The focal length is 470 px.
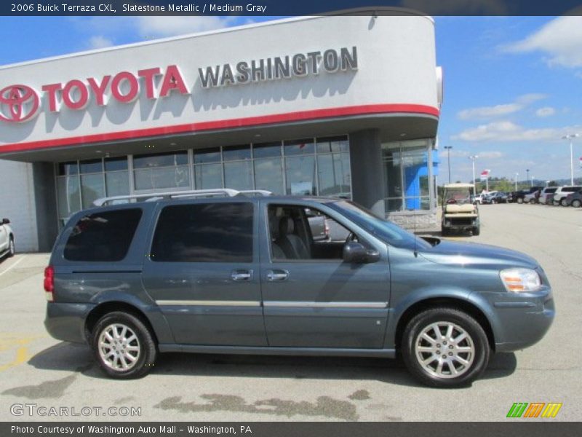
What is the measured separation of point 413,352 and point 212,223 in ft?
7.49

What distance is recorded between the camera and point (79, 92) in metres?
16.4

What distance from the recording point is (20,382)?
4.91 metres

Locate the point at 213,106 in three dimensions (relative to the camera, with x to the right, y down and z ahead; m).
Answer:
(-2.49, -3.59, 15.26)

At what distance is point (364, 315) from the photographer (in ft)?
14.1

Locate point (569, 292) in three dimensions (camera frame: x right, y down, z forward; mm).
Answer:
(4575, 1211, 7773)

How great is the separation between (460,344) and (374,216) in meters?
1.53

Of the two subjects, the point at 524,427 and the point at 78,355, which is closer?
the point at 524,427

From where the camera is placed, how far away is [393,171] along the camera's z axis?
67.1 ft

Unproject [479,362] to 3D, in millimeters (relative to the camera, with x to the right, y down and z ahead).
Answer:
(1654, 1258, 4152)

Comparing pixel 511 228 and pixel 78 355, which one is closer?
pixel 78 355

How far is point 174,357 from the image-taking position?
18.0 ft

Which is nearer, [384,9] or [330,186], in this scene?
[384,9]

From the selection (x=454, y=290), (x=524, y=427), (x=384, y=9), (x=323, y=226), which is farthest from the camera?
(x=384, y=9)

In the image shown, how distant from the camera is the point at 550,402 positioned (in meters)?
3.87

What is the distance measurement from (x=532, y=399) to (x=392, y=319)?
4.22 ft

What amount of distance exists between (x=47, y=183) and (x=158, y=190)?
515 cm

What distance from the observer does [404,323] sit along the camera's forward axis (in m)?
4.36

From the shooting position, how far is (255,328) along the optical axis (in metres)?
4.54

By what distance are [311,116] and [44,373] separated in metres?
10.8

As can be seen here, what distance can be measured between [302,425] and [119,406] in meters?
1.69

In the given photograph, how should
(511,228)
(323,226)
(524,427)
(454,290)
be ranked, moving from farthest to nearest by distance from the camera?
1. (511,228)
2. (323,226)
3. (454,290)
4. (524,427)

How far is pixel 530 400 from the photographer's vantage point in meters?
3.91
